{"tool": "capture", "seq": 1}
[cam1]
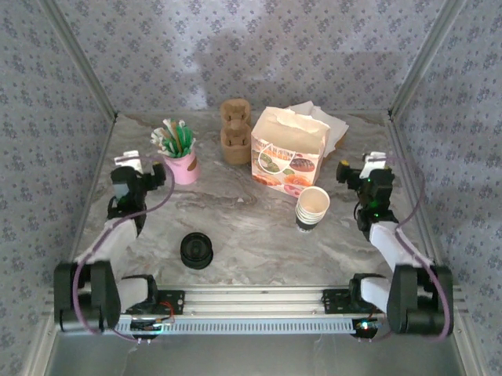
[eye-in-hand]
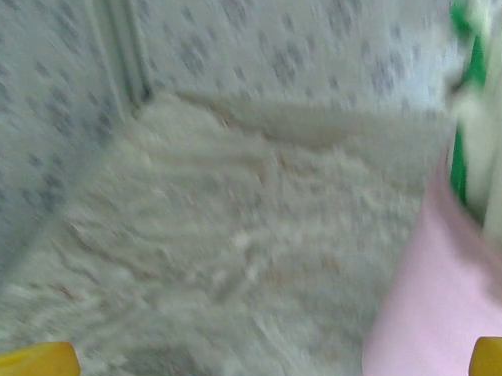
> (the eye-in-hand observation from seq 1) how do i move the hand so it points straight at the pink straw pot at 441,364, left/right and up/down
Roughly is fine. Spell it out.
right seven centimetres; down six centimetres
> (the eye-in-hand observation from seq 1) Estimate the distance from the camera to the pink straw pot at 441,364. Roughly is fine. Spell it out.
sixteen centimetres
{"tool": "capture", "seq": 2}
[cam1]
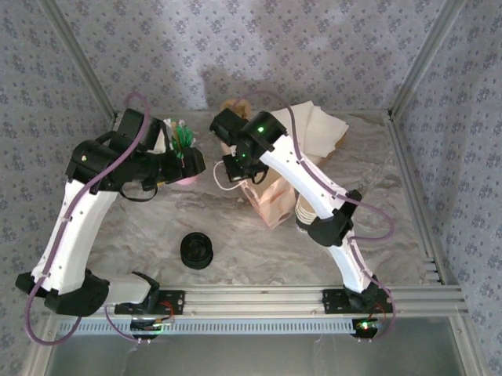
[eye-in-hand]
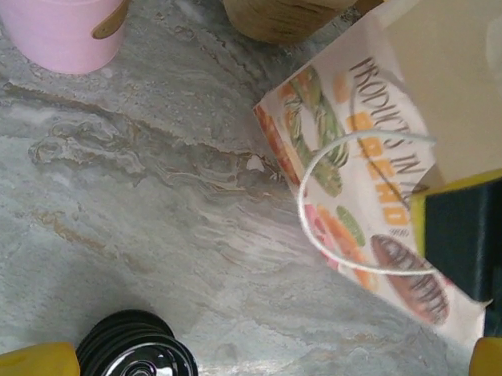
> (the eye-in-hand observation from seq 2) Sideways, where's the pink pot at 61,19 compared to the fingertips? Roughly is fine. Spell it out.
left fifteen centimetres
